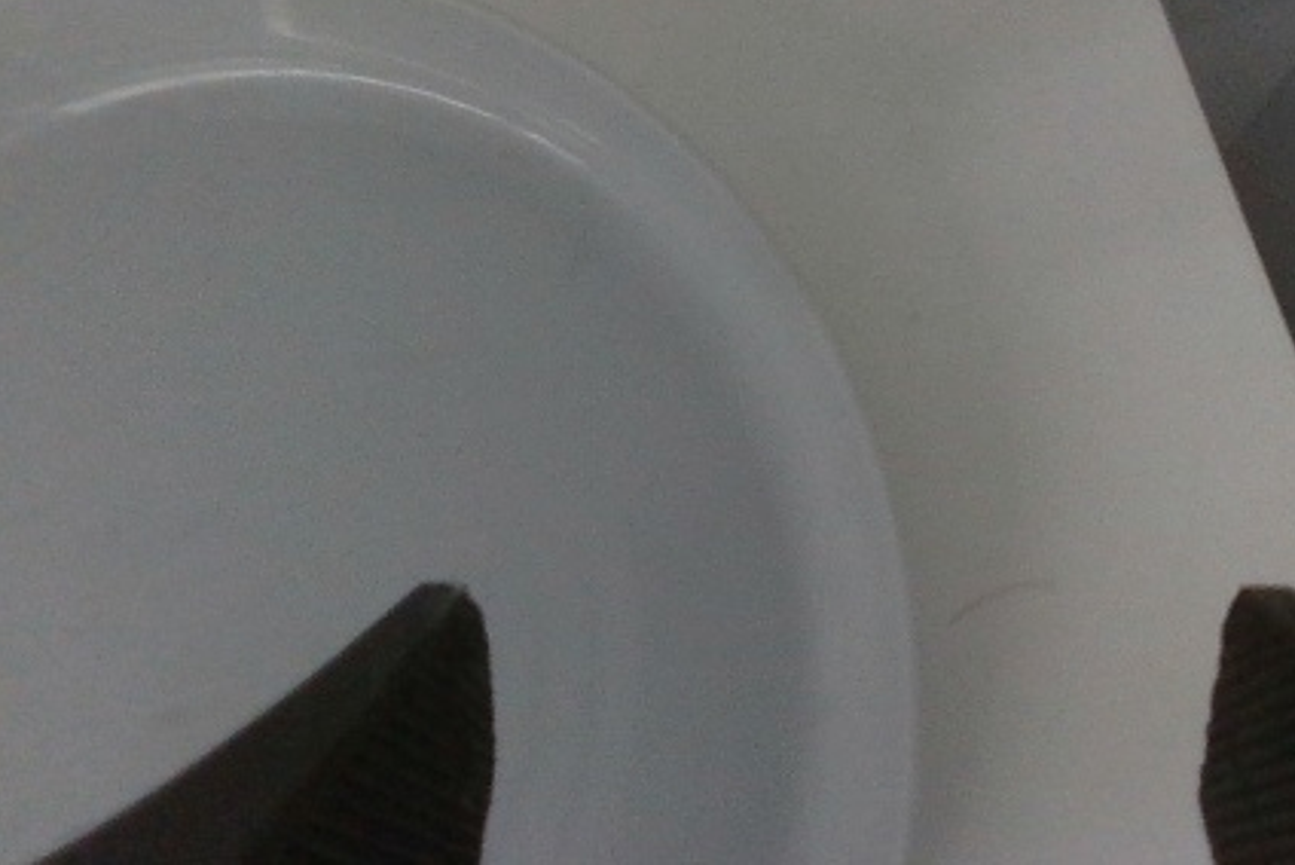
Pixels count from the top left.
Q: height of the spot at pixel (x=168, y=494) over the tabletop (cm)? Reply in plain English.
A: It's 0.0 cm up.
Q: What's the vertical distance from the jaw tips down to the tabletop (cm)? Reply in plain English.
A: The tips are 6.0 cm up.
